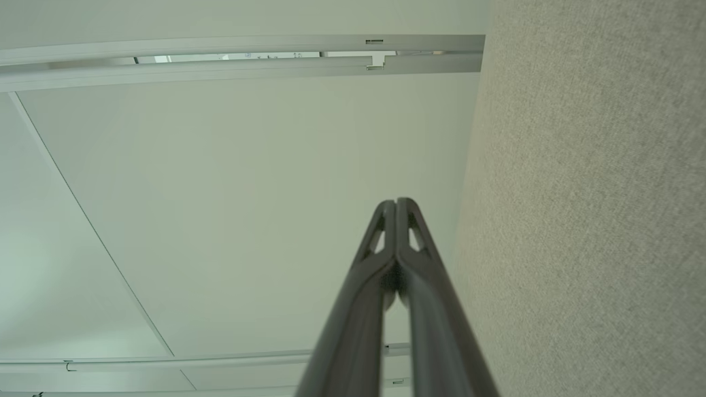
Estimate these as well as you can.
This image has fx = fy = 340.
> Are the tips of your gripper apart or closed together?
Closed together
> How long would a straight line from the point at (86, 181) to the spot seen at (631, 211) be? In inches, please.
39.0 inches
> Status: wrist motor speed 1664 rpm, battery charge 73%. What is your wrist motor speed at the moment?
My wrist motor speed is 1664 rpm.
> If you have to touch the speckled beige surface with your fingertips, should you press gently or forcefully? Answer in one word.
Gently
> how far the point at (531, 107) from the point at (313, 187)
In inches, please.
24.6 inches
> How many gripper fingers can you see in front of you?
Two fingers
